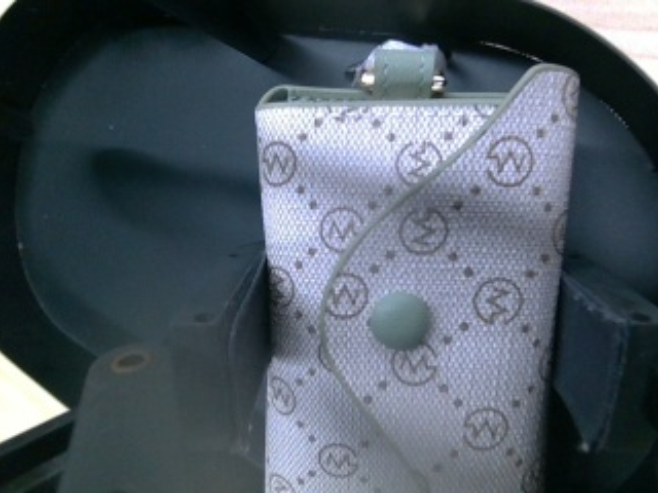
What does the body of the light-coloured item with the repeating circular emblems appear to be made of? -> Woven, canvas-like material
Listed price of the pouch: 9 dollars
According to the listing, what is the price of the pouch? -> 9 dollars
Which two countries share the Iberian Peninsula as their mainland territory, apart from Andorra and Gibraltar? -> Spain and Portugal share most of the Iberian Peninsula.
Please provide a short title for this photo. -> Patterned Pouch Between Gripper Jaws
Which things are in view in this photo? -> A patterned pouch with a snap flap, two dark gripper jaws and a dark, rounded surface behind them are in view.
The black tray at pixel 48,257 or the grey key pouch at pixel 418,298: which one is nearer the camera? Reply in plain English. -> The grey key pouch is closer to the camera.
